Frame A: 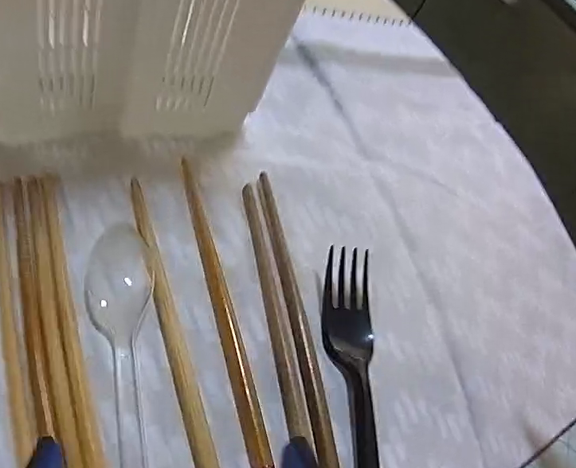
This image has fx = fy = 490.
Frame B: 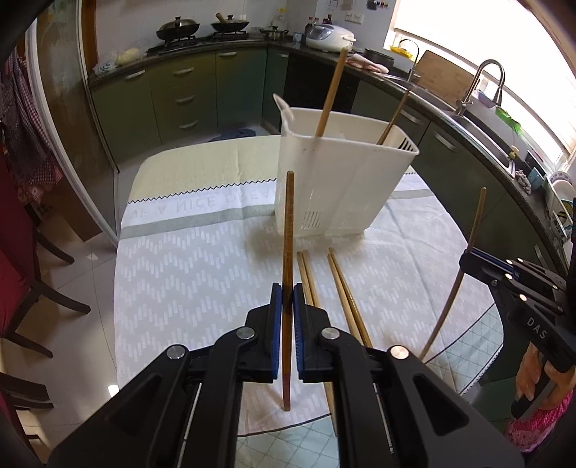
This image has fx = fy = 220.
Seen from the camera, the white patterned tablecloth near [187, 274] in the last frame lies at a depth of twenty-six centimetres.
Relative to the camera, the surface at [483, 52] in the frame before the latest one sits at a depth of seventy-seven centimetres.
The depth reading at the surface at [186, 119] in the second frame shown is one hundred thirty-six centimetres.
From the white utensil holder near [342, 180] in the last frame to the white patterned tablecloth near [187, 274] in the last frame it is twenty-one centimetres.
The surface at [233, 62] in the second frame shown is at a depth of one hundred eighteen centimetres.
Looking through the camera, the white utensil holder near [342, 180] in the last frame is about twenty-two centimetres away.
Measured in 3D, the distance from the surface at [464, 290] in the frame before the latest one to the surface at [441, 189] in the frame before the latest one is seven centimetres.
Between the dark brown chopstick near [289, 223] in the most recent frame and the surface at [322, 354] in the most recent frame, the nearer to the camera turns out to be the surface at [322, 354] in the most recent frame.
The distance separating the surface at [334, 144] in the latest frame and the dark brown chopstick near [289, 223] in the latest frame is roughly nine centimetres.
